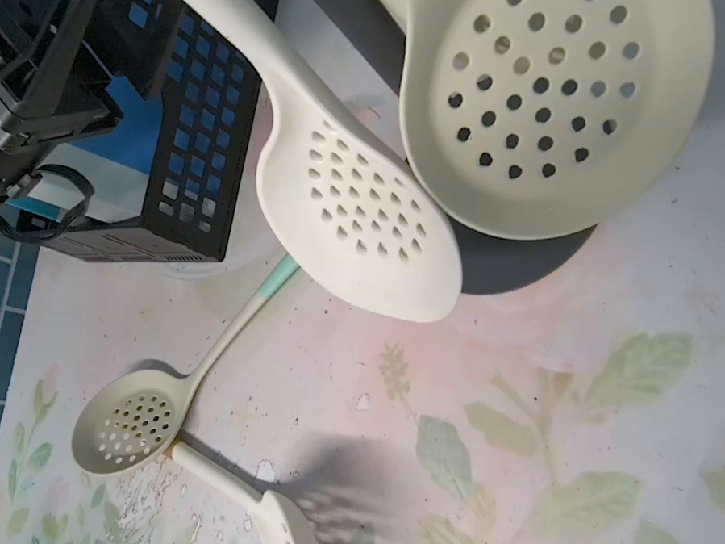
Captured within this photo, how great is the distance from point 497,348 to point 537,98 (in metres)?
0.169

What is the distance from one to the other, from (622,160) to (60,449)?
0.606 metres

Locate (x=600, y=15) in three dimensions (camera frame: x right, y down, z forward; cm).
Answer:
(7.5, -7.7, 18.7)

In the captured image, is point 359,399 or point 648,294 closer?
point 648,294

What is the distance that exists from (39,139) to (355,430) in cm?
25.2

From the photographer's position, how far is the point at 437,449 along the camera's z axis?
1.110ft

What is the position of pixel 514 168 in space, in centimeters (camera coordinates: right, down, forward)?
(5.6, -3.6, 21.4)

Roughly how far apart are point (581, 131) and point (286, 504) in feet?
0.814

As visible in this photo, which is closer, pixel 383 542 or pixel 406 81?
pixel 406 81

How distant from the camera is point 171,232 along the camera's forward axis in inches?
17.81

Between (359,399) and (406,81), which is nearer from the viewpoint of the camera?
(406,81)

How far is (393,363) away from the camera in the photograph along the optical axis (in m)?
0.371

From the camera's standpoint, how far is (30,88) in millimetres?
230

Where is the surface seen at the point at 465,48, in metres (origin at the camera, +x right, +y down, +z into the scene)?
(0.034, -0.071, 0.193)

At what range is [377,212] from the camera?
0.234 metres

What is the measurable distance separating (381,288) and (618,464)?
0.148 meters

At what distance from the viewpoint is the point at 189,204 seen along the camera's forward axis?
0.468 meters

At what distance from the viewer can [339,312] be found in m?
0.407

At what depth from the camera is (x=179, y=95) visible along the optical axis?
1.506ft

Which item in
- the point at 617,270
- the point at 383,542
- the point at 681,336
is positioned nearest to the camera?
the point at 681,336

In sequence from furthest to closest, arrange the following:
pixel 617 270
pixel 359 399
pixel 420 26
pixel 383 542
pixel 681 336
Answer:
pixel 359 399, pixel 383 542, pixel 617 270, pixel 681 336, pixel 420 26

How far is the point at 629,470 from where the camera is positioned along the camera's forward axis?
282 mm

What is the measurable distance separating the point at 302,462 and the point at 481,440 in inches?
5.32
